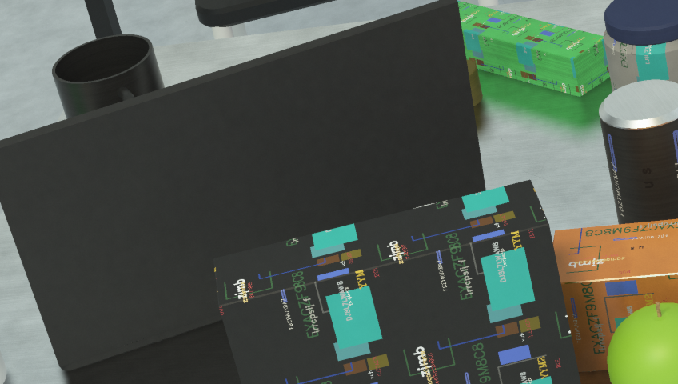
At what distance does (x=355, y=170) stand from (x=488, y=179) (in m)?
0.182

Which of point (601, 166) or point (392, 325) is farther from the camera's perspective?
point (601, 166)

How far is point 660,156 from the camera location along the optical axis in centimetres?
142.3

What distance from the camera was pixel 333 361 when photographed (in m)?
1.284

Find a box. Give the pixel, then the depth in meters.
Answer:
(533,50), 1.739 meters

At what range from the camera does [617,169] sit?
1.445 m

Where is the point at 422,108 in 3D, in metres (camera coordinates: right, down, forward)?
(0.060, -0.060, 1.476)

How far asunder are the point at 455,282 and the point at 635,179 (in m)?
0.227

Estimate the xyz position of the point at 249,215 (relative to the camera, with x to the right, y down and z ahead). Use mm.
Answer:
(-65, 17, 1488)

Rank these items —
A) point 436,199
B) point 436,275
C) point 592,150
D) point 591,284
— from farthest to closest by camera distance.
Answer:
1. point 592,150
2. point 436,199
3. point 591,284
4. point 436,275

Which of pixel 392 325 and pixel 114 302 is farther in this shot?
pixel 114 302

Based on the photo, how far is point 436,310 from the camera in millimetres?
1275

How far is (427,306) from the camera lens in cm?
127.3

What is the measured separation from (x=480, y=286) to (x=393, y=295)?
5.4cm

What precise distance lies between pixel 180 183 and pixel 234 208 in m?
0.050

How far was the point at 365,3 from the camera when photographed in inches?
155.32

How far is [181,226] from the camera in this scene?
147.5cm

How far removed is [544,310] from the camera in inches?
50.52
